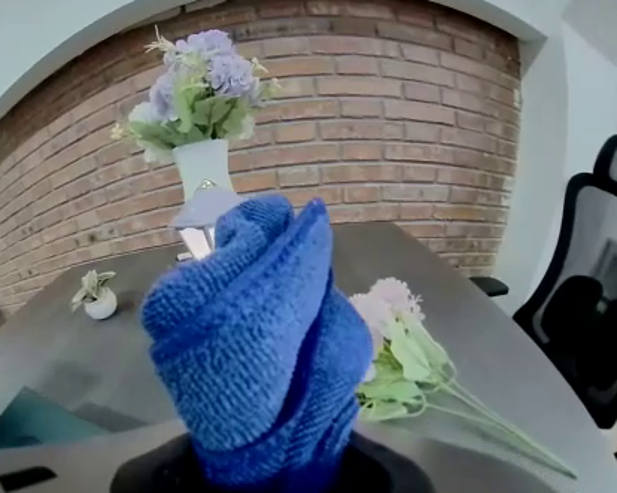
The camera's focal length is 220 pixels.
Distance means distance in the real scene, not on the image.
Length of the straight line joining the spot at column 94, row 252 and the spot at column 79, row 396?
Approximately 27.7 inches.
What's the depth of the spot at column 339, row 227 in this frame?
26.0 inches from the camera.
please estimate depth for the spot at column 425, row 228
Depth: 28.7 inches.
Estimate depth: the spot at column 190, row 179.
11.0 inches from the camera.
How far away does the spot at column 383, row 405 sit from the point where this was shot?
Around 5.7 inches.
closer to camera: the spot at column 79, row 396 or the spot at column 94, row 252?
Should be the spot at column 79, row 396.
